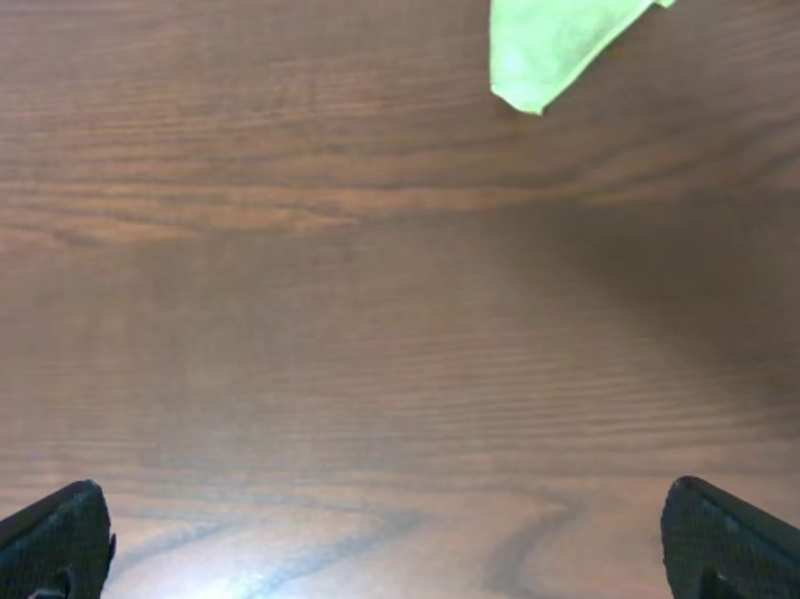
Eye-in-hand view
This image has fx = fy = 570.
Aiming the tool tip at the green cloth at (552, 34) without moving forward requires 11.2 cm right and 8.4 cm up.
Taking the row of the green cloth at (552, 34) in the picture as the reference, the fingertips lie below it.
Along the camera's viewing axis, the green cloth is 37.1 cm out.
